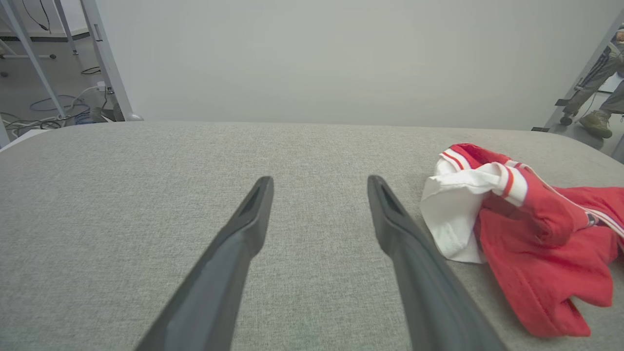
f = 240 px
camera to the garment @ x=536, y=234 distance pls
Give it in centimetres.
16.0 centimetres
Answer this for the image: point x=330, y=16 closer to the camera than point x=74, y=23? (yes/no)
yes
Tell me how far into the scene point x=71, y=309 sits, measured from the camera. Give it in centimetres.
14.9 centimetres
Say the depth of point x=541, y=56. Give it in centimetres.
55.9 centimetres
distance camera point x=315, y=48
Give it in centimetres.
53.9 centimetres
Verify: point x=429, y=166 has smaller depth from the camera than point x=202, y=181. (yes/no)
no
